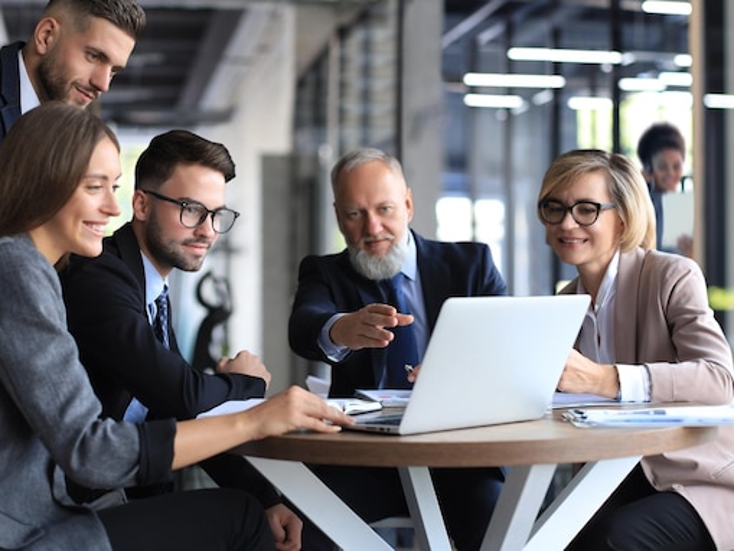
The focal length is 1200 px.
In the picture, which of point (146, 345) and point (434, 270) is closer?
point (146, 345)

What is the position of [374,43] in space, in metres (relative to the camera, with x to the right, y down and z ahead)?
(0.06, -1.85, 9.64)

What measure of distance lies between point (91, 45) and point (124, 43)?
0.10 meters

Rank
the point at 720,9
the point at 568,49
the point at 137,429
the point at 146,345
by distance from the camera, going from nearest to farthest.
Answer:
the point at 137,429, the point at 146,345, the point at 720,9, the point at 568,49

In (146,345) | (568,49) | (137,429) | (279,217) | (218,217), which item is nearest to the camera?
(137,429)

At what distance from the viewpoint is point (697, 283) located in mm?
2948

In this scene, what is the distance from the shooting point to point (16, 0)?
10.1 metres

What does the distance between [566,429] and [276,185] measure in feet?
26.6

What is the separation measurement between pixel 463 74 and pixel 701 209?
13.1 feet

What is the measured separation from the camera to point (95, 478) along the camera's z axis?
1996 mm

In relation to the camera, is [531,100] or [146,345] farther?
[531,100]

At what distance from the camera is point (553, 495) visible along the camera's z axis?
6.49 metres

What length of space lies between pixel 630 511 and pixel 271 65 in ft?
31.4

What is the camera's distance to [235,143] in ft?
36.9

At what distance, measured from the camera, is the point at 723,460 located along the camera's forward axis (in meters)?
2.77

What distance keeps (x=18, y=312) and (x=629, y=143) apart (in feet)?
16.6

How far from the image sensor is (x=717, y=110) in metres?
5.69

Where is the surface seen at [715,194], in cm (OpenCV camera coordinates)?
(163, -38, 566)

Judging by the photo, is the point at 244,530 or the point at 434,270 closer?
the point at 244,530

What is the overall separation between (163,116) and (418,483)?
408 inches

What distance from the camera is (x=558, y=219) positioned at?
10.2 feet

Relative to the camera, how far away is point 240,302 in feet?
33.6

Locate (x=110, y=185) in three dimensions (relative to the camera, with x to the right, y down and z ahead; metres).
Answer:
(-0.47, -0.17, 2.20)
